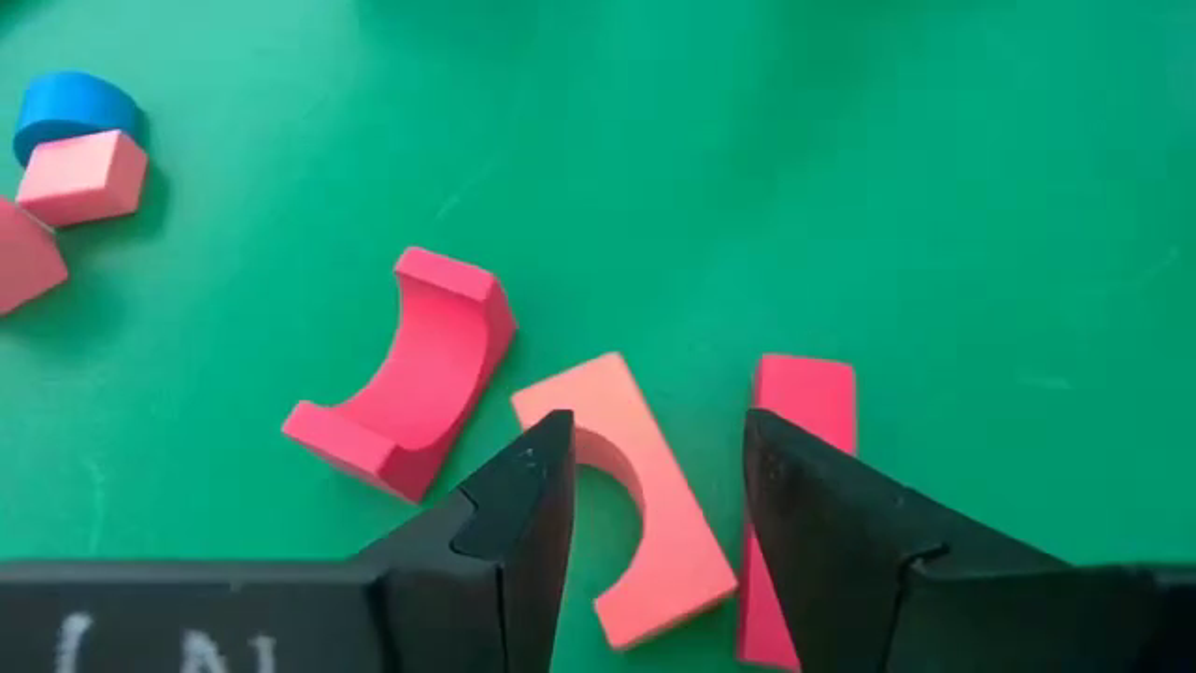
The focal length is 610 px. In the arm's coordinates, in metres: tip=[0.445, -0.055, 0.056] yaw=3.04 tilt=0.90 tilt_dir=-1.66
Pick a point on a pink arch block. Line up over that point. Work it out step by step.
Pink arch block: at (669, 518)
Going straight down, the gripper lands at: (651, 498)
Offset right in the picture ≈ 0.004 m
Offset up in the picture ≈ -0.005 m
Picture right, in the arm's axes = (cos(yaw), sin(yaw)) = (cos(3.04), sin(3.04)) = (-0.995, 0.101)
Picture up, in the arm's axes = (-sin(yaw), cos(yaw)) = (-0.101, -0.995)
Move = offset right · picture right + offset up · picture up = 0.004 · (-0.995, 0.101) + (-0.005) · (-0.101, -0.995) = (-0.003, 0.005) m
Target = tip + move = (0.445, -0.055) + (-0.003, 0.005) = (0.442, -0.050) m
Length of the move = √((-0.003)² + 0.005²) = 0.006 m
Lined up before the move (within 0.02 m)? 0.006 < 0.02, so yes
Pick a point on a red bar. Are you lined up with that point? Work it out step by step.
Red bar: at (804, 404)
Going straight down, the gripper lands at: (651, 498)
Offset right in the picture ≈ 0.040 m
Offset up in the picture ≈ 0.025 m
Picture right, in the arm's axes = (cos(yaw), sin(yaw)) = (cos(3.04), sin(3.04)) = (-0.995, 0.101)
Picture up, in the arm's axes = (-sin(yaw), cos(yaw)) = (-0.101, -0.995)
Move = offset right · picture right + offset up · picture up = 0.040 · (-0.995, 0.101) + 0.025 · (-0.101, -0.995) = (-0.042, -0.021) m
Target = tip + move = (0.445, -0.055) + (-0.042, -0.021) = (0.403, -0.076) m
Length of the move = √((-0.042)² + (-0.021)²) = 0.047 m
Lined up (within 0.02 m)? 0.047 ≥ 0.02, so no
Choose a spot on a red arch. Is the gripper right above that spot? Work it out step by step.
Red arch: at (402, 374)
Going straight down, the gripper lands at: (651, 498)
Offset right in the picture ≈ -0.067 m
Offset up in the picture ≈ 0.040 m
Picture right, in the arm's axes = (cos(yaw), sin(yaw)) = (cos(3.04), sin(3.04)) = (-0.995, 0.101)
Picture up, in the arm's axes = (-sin(yaw), cos(yaw)) = (-0.101, -0.995)
Move = offset right · picture right + offset up · picture up = -0.067 · (-0.995, 0.101) + 0.040 · (-0.101, -0.995) = (0.063, -0.047) m
Target = tip + move = (0.445, -0.055) + (0.063, -0.047) = (0.508, -0.102) m
Length of the move = √(0.063² + (-0.047)²) = 0.079 m
Lined up (within 0.02 m)? 0.079 ≥ 0.02, so no
